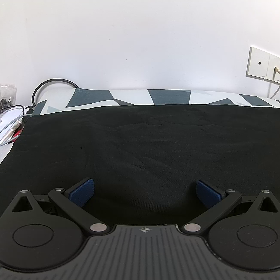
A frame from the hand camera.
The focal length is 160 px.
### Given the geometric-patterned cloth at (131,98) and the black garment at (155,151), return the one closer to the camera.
It looks like the black garment is nearer.

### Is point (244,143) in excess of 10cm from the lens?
yes

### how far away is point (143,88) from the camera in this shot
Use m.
Estimated at 0.39m.

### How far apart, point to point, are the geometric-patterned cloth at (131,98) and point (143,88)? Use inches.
Somewhere around 3in.

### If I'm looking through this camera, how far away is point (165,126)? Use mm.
Roughly 229mm from the viewpoint.

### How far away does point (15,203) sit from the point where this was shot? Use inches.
Around 3in.

